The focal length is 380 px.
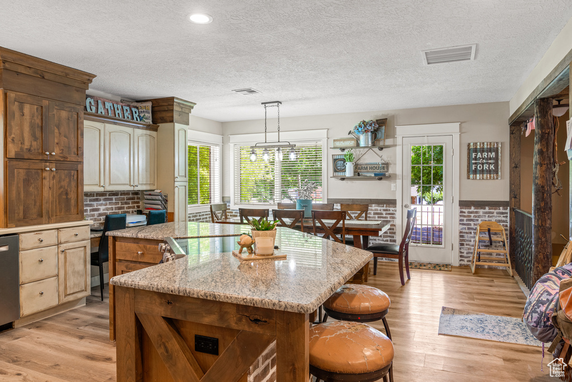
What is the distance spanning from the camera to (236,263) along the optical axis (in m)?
1.90

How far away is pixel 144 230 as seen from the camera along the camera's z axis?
9.89 feet

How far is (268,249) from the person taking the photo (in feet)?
6.57

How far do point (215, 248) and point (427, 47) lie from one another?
2.43 m

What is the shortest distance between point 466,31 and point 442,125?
3034 mm

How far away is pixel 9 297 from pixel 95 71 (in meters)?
2.27

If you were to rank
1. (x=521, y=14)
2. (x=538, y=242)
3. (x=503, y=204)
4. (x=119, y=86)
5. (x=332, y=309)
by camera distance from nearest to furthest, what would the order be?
1. (x=332, y=309)
2. (x=521, y=14)
3. (x=538, y=242)
4. (x=119, y=86)
5. (x=503, y=204)

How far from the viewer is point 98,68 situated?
3.78 m

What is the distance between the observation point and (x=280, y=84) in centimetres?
441

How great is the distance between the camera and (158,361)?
1650mm

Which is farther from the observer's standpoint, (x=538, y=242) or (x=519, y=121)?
(x=519, y=121)

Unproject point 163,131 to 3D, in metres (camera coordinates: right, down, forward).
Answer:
(-1.69, -0.83, 5.23)

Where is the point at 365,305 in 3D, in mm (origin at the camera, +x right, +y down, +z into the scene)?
(401, 581, 1917)

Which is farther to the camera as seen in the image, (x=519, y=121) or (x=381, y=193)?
(x=381, y=193)

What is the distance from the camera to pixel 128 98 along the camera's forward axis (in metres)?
5.08

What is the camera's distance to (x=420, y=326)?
3340 millimetres

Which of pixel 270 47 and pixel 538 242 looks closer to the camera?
pixel 270 47

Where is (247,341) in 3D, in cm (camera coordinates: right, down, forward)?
(-14, 55, 138)

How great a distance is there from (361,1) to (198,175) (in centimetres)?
471

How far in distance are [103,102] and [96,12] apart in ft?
7.36

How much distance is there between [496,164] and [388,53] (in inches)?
124

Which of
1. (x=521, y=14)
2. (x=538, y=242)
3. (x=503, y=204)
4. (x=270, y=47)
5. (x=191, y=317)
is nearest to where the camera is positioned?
(x=191, y=317)

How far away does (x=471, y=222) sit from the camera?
564 centimetres
